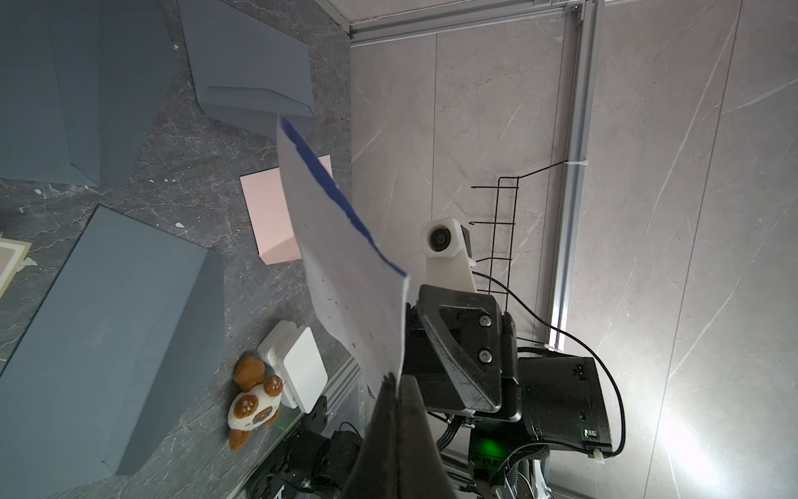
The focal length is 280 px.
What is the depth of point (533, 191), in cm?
60.4
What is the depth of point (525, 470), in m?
0.255
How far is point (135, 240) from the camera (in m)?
0.274
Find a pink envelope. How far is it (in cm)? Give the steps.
Position in the image: (262, 184)
Endpoints: (258, 172), (281, 262)
Size in the image = sqrt((281 - 258)**2 + (262 - 172)**2) = 93 px
Physical size ~ 13.6 cm
Depth = focal length * physical size / size in the image = 280 * 13.6 / 93 = 40.9 cm
